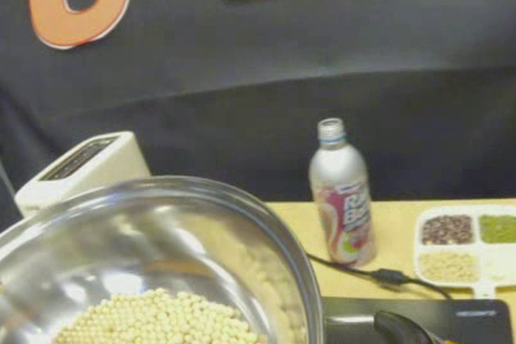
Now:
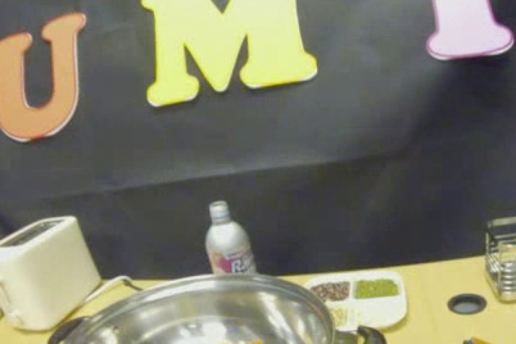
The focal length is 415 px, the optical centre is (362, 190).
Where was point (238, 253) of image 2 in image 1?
[353, 186]
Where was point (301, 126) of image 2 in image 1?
[415, 26]
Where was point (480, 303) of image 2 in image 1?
out of view
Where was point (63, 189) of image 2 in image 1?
[115, 98]
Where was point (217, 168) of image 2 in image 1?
[307, 70]
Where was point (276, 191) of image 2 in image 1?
[381, 99]
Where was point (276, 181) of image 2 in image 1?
[381, 87]
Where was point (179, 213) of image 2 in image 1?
[257, 121]
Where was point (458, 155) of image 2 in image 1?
out of view
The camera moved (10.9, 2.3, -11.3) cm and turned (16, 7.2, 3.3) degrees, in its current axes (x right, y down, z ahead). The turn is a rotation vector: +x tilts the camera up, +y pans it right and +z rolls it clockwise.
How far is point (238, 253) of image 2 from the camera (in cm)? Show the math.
Match in image 1: (353, 186)
Lens distortion: too large to triangulate
Estimated depth ≈ 54.4 cm
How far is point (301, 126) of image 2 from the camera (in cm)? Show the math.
Match in image 1: (415, 26)
Lens distortion: too large to triangulate
Estimated depth ≈ 77.9 cm
